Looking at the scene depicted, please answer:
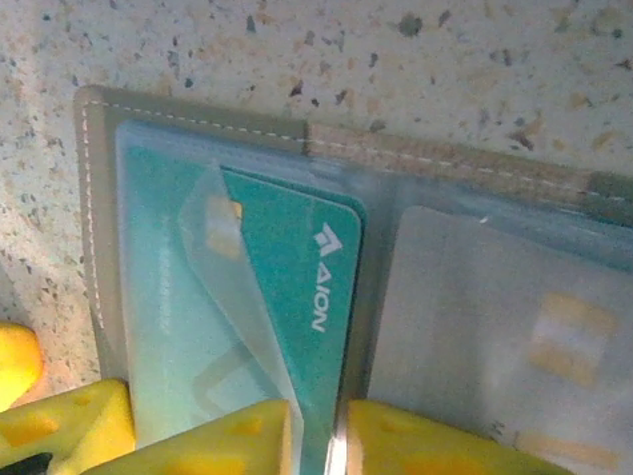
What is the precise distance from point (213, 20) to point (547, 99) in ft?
0.205

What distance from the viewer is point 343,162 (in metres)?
0.091

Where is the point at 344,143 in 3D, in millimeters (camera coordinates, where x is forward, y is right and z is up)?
(91, 5, 16)

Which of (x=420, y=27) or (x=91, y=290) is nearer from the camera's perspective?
(x=420, y=27)

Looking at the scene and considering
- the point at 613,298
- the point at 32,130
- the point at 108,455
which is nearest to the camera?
the point at 613,298

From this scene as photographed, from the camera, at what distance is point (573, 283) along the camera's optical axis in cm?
7.3

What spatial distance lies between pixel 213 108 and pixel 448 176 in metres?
0.049

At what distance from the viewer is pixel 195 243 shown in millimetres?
108

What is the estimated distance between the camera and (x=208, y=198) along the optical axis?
10.3 cm

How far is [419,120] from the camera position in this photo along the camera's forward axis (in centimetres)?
8.3

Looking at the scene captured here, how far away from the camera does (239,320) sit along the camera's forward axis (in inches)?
4.19

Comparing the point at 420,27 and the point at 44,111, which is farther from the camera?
the point at 44,111

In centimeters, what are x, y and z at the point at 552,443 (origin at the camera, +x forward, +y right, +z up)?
(7.9, 3.6, -3.1)

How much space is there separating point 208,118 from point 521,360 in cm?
7.3

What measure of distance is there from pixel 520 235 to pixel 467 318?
1.6 cm

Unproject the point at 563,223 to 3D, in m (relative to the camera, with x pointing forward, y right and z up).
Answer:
(0.073, 0.035, 0.002)

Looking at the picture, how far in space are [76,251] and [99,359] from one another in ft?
0.100

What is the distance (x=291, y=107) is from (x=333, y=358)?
0.047 meters

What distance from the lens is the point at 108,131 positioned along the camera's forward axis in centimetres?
12.1

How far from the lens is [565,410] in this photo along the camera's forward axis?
77 mm

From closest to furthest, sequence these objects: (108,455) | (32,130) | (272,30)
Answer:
(272,30), (108,455), (32,130)

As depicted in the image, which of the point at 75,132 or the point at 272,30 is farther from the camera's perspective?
the point at 75,132

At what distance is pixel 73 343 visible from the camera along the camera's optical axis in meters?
0.149
